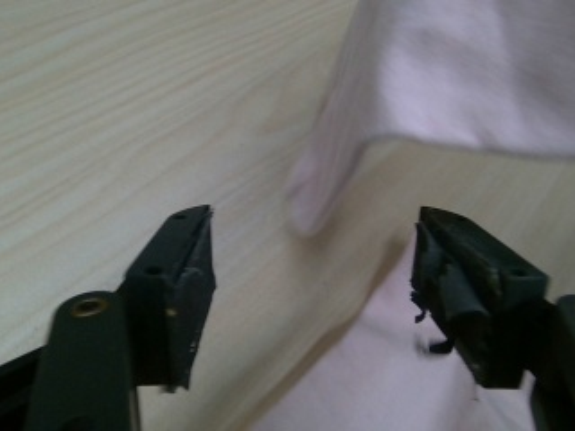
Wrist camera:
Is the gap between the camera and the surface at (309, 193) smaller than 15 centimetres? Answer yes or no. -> No.
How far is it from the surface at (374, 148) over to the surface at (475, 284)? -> The surface at (475, 284) lies at a distance from the surface at (374, 148) of about 15.4 centimetres.
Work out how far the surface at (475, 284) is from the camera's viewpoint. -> The surface at (475, 284) is at a depth of 7.6 centimetres.
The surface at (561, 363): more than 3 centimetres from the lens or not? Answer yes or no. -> Yes.
